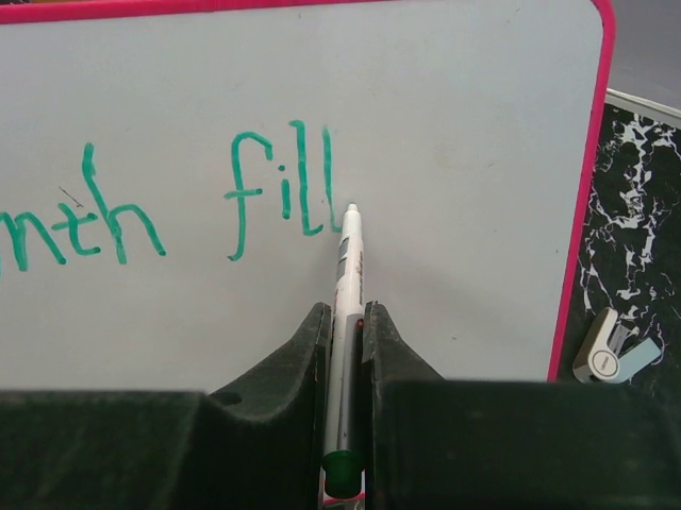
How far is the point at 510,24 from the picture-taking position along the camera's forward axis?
187mm

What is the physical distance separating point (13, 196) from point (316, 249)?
126 mm

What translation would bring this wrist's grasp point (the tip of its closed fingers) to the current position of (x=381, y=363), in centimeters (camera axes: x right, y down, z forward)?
(0.5, 0.2, -5.9)

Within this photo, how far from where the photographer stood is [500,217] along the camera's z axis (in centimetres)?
22.5

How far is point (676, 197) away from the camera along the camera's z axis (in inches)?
17.14

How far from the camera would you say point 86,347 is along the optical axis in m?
0.23

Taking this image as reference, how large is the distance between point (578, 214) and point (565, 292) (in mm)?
48

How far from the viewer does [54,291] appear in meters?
0.22

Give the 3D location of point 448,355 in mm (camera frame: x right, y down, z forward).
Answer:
(62, 57, 258)

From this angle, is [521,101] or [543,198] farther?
[543,198]

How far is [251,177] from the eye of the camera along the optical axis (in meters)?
0.20

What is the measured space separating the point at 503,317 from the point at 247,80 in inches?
6.98

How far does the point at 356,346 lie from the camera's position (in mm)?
116

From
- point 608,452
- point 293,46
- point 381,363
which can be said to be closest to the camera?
point 608,452

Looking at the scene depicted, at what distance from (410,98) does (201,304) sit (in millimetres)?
136

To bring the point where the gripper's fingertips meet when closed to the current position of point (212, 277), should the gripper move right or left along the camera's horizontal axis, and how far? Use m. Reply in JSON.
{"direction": "left", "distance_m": 0.063}

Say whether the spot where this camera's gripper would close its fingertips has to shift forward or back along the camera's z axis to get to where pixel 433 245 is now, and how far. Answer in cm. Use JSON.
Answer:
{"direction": "forward", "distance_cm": 7.8}

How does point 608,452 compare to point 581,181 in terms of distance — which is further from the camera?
point 581,181

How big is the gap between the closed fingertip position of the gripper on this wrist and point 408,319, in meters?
0.10

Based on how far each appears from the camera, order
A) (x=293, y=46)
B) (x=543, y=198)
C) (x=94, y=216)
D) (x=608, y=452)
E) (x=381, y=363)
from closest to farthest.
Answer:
(x=608, y=452), (x=381, y=363), (x=293, y=46), (x=94, y=216), (x=543, y=198)

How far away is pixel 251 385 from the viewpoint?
81 millimetres

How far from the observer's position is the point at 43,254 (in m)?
0.21

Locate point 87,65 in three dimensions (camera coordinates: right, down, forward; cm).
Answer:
(-9.4, -7.1, 17.8)

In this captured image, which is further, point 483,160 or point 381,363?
point 483,160

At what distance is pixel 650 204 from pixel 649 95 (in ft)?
0.51

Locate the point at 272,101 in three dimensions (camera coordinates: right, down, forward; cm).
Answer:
(-2.7, -6.2, 19.0)

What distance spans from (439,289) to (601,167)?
319 mm
